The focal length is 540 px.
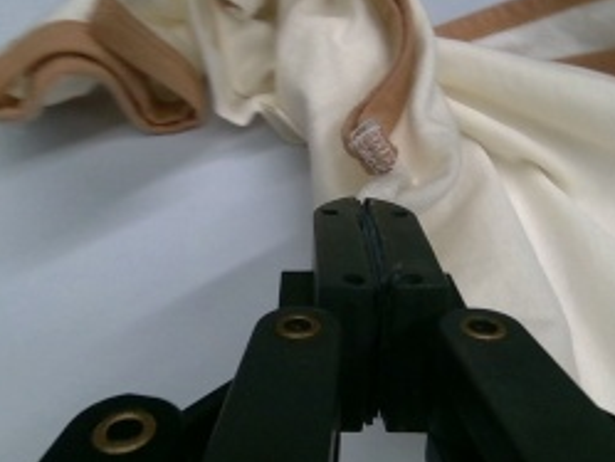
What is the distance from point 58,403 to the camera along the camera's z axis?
0.457 ft

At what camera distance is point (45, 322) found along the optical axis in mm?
150

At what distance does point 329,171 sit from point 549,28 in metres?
0.118

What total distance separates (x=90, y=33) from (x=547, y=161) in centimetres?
15.2

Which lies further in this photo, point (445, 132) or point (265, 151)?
point (265, 151)

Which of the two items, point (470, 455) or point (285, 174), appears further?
point (285, 174)

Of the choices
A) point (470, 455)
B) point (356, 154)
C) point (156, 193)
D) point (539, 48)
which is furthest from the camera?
point (539, 48)

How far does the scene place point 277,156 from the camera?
19.0 cm

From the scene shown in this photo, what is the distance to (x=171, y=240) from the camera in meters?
0.168

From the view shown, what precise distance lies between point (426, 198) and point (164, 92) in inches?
3.79

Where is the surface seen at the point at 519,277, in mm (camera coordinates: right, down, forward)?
(63, 14, 156)

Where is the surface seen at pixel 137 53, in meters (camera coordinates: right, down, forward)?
(-0.052, -0.054, 0.166)

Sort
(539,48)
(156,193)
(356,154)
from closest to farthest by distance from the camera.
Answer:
(356,154), (156,193), (539,48)

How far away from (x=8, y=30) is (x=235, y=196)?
11.3 cm

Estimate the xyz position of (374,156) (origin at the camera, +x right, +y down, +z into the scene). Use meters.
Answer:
(0.019, -0.021, 0.150)

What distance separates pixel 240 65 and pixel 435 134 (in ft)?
0.226

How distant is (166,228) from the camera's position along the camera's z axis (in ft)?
0.557

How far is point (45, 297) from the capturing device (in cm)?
15.3

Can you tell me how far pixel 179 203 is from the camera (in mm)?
175

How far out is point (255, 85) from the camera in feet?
0.591

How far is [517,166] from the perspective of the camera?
185 mm

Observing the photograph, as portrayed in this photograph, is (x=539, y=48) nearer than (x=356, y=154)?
No
